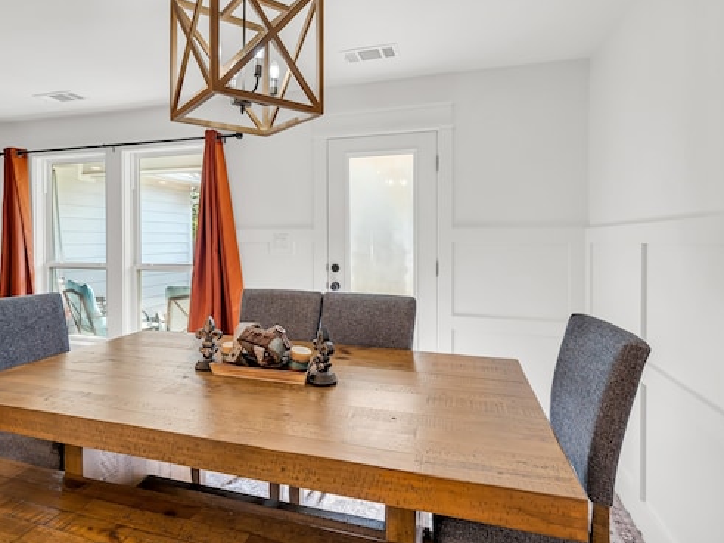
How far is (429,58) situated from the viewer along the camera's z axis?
2.92 m

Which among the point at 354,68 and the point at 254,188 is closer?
the point at 354,68

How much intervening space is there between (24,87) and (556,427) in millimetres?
4063

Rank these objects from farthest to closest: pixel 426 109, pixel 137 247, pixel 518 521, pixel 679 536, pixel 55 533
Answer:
pixel 137 247 → pixel 426 109 → pixel 679 536 → pixel 55 533 → pixel 518 521

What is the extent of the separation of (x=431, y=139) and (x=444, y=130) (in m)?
0.10

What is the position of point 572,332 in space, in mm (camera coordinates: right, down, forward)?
(745, 217, 1714)

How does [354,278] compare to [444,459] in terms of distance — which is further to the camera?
[354,278]

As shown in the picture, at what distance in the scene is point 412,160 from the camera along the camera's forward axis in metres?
3.28

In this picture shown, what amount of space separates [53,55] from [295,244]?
2004 mm

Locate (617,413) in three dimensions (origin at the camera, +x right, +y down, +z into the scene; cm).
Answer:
(67, 38, 129)

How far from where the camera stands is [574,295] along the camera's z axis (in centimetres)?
306

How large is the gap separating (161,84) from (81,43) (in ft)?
2.42

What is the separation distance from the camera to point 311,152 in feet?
11.3

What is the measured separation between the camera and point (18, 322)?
6.29 ft

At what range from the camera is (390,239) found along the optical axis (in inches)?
131

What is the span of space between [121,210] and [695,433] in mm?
4161

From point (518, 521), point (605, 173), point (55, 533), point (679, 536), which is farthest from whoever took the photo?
point (605, 173)

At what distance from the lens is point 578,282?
305 centimetres

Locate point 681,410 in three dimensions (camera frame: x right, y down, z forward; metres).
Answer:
(1.19, 0.52, 1.85)

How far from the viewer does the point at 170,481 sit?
5.58 ft

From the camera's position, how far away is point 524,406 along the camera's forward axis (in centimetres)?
139

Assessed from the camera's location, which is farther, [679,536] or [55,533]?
[679,536]

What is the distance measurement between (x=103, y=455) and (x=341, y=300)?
3.88 feet
